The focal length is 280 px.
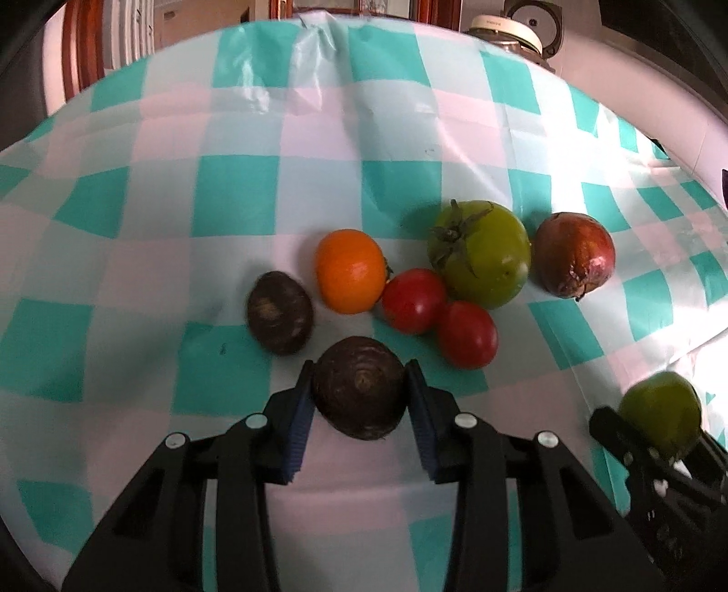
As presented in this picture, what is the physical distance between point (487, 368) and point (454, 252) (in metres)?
0.067

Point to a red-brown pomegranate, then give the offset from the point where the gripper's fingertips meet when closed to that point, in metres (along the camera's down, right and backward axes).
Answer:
(574, 254), offset (-0.066, 0.142, -0.016)

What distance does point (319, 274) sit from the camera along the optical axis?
14.0 cm

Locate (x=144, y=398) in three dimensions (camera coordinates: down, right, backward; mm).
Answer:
(52, -117, -110)

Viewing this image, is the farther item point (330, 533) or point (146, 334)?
point (146, 334)

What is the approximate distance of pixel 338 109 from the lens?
0.160m

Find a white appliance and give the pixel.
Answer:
[509,30]

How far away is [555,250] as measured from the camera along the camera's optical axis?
0.159 m

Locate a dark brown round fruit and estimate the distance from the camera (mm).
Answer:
[359, 387], 100 mm

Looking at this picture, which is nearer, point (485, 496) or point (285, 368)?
point (485, 496)

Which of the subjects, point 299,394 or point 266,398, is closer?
point 299,394

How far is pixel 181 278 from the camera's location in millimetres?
146

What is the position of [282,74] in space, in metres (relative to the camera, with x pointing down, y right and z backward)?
(-0.154, -0.055, -0.139)

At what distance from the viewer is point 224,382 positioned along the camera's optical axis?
0.130 m

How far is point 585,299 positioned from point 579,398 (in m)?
0.096

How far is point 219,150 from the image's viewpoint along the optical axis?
150 millimetres

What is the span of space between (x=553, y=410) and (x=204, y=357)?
0.657 feet

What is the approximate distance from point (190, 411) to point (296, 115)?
196 millimetres

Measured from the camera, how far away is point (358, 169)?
7.02 inches

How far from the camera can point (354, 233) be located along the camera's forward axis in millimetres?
144
